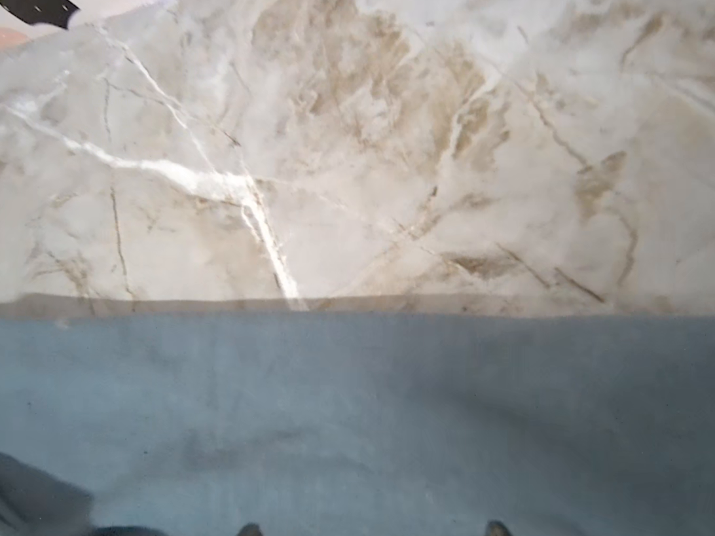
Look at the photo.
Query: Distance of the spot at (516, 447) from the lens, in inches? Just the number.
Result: 5.0
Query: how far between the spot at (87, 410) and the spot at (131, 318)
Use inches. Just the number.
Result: 1.7
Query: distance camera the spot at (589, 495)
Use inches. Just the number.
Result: 4.6
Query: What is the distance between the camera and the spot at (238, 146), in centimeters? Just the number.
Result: 21.0
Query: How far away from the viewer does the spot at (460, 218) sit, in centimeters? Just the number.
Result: 15.5
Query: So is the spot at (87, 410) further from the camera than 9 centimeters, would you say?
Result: Yes.
